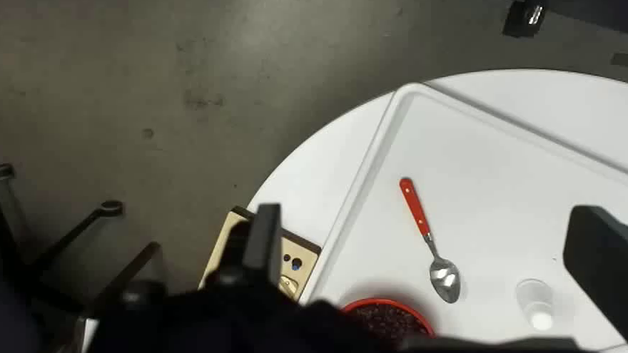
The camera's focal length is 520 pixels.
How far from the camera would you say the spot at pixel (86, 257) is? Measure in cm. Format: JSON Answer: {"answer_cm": 203.0}
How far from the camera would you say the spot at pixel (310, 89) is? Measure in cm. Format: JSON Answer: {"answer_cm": 161.8}
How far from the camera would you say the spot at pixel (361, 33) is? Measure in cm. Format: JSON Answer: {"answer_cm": 152.7}
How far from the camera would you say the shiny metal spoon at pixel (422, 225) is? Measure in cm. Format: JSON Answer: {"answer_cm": 78.2}
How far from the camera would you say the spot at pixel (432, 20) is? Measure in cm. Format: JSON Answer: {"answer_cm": 146.5}
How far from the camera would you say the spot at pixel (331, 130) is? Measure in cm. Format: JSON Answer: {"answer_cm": 78.6}
